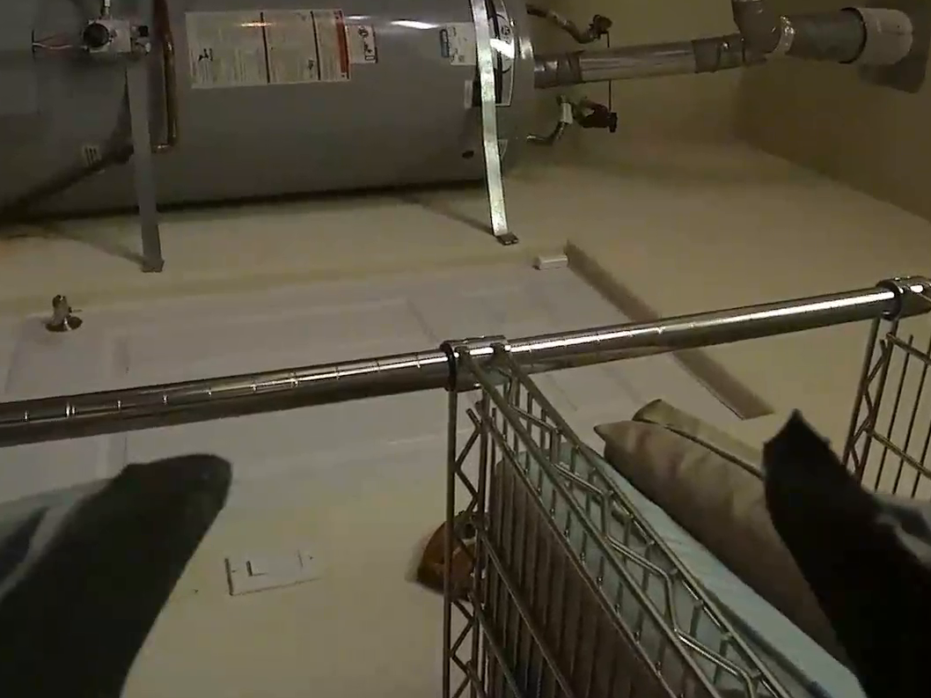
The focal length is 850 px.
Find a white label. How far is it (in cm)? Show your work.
Position in the image: (283, 46)
Opposite edges: (184, 51), (351, 44)
Size in the image = √((351 − 184)² + (51 − 44)²) = 167 px
Real size ≈ 39.5 cm
Depth = focal length × real size ÷ size in the image = 850 × 39.5 ÷ 167 = 201.0 cm
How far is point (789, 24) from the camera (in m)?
2.350
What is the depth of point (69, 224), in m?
2.066
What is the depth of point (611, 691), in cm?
42.7
